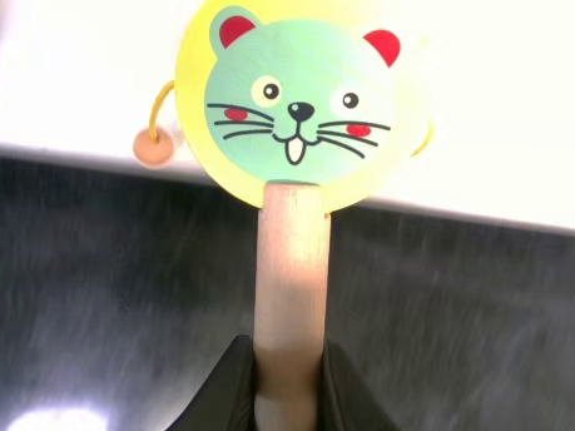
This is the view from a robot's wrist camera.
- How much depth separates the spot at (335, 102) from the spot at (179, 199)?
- approx. 13.5 cm
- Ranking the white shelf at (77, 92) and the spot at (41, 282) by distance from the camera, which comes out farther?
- the spot at (41, 282)
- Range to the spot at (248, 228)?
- approx. 22.6 cm
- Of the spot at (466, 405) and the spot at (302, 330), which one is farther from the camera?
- the spot at (466, 405)
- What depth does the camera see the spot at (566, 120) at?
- approx. 19.3 cm
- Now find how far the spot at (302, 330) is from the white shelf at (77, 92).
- approx. 9.8 cm
